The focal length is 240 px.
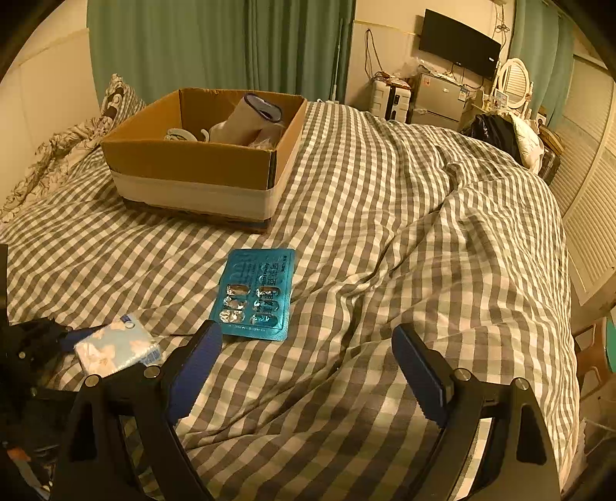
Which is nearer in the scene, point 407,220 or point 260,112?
point 260,112

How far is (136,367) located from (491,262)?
0.816ft

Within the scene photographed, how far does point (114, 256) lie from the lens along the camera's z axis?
19.9cm

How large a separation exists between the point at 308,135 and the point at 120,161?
319 mm

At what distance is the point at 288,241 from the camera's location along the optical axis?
0.823 ft

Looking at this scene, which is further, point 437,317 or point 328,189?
point 328,189

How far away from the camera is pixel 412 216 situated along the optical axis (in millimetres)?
305

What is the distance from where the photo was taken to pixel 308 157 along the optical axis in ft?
1.17

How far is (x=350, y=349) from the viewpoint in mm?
176

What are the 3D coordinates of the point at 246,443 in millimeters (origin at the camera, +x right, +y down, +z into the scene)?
(-37, 111, 108)

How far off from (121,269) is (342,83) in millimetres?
2206

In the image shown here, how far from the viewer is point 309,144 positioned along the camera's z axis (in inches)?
14.92

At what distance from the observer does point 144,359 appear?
14.6 centimetres

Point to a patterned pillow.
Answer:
(77,131)

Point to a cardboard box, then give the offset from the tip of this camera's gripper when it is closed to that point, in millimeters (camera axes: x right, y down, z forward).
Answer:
(200,161), offset (-100, -126, 60)

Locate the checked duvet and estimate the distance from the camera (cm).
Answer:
[442, 231], 22.6 cm

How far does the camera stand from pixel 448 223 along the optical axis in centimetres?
23.1

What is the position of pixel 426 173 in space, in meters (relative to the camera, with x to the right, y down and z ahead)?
(0.198, -0.143, 0.345)

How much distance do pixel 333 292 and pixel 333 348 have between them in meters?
0.05

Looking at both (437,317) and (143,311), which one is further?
(143,311)
